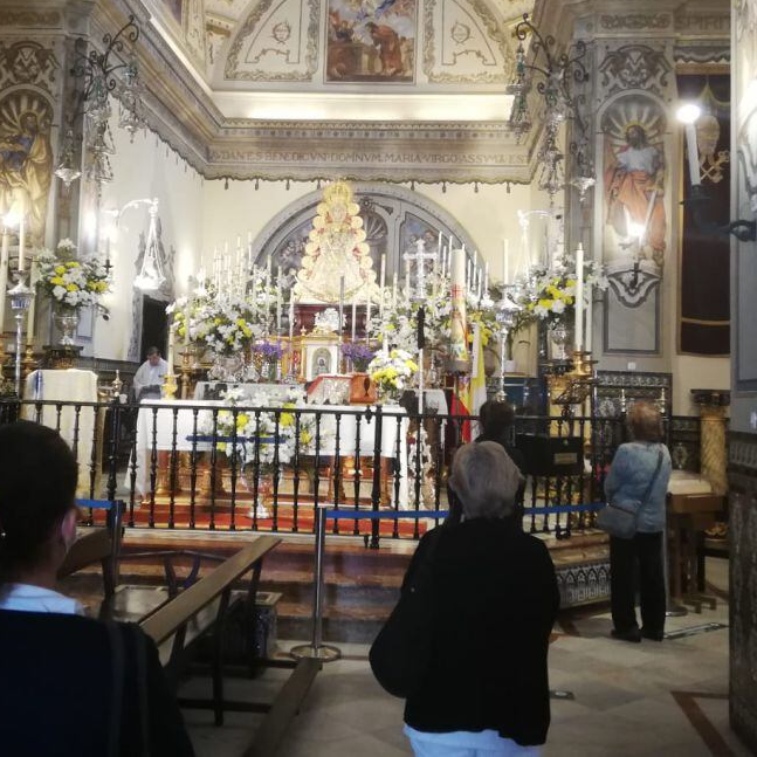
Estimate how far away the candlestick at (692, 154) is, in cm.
465.6
